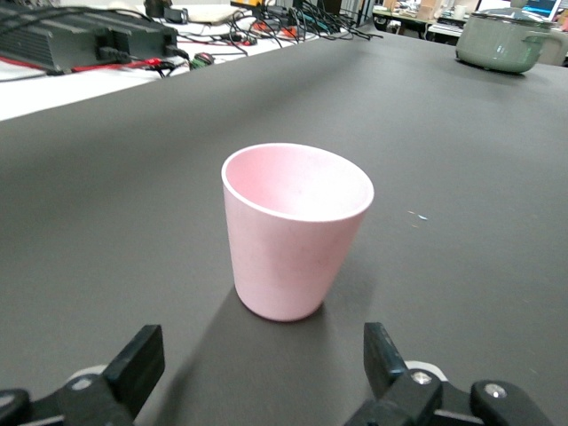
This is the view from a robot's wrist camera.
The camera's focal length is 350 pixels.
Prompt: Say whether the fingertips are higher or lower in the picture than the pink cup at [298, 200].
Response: lower

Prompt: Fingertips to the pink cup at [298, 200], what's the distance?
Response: 85 mm

